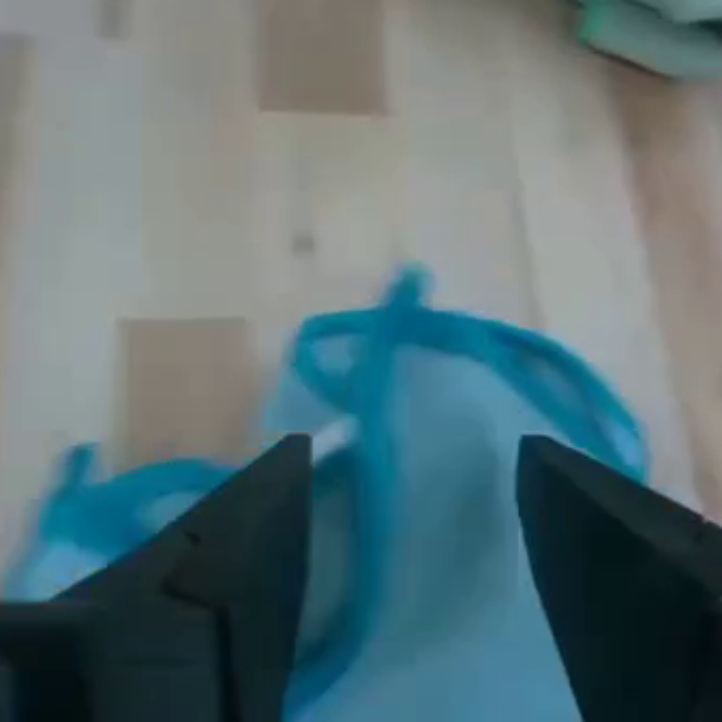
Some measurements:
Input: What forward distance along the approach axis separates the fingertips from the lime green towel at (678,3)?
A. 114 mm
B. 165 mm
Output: B
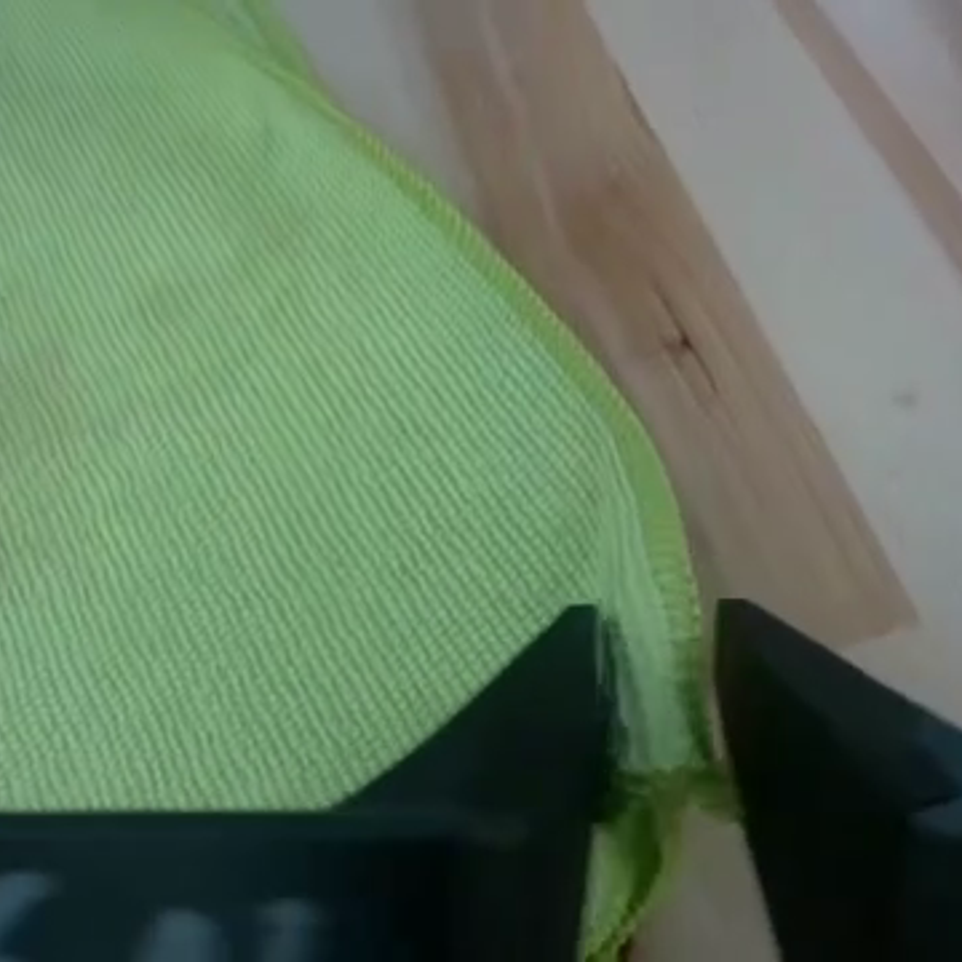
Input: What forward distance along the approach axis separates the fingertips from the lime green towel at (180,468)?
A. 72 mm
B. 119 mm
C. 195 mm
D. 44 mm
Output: D
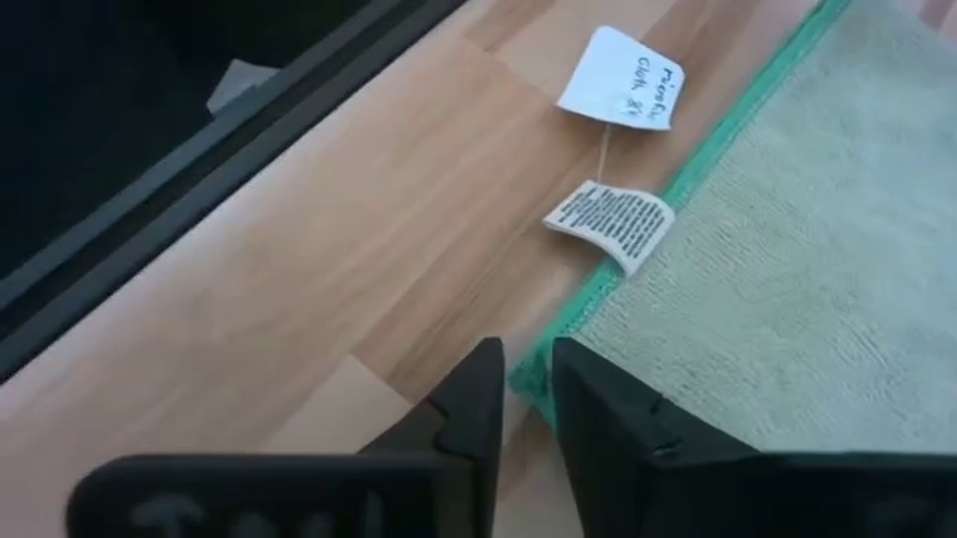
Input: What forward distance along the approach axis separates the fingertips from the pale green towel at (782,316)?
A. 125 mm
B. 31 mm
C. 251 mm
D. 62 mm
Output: B
